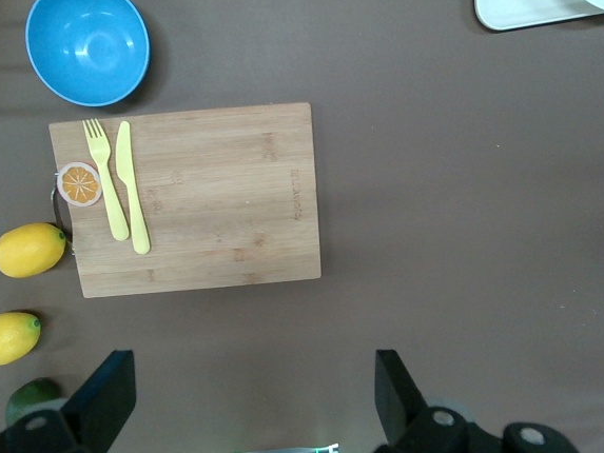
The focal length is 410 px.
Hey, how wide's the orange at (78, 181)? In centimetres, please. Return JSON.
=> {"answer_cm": 5.4}
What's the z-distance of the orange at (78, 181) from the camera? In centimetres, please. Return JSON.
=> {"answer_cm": 51.9}
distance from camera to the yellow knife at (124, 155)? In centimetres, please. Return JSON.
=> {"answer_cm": 51.4}
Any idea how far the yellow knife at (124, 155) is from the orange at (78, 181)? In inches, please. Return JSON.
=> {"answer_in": 2.7}
